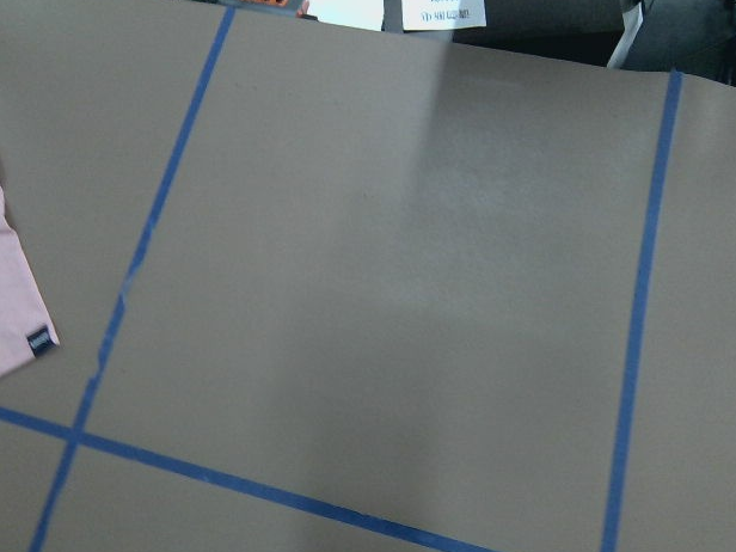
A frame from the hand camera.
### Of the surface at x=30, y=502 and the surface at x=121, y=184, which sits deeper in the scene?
The surface at x=121, y=184.

